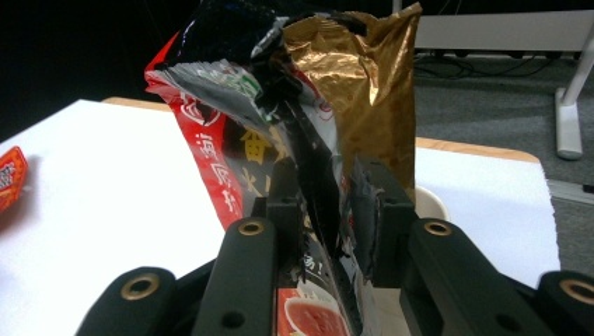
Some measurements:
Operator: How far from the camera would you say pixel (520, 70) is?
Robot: It's 166.7 cm away.
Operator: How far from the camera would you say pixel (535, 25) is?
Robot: It's 125.3 cm away.
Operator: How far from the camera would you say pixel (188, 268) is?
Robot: It's 28.0 cm away.
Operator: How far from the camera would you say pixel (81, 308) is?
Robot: It's 26.5 cm away.
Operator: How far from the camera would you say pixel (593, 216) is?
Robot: It's 95.7 cm away.
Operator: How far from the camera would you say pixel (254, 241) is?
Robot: It's 6.5 cm away.
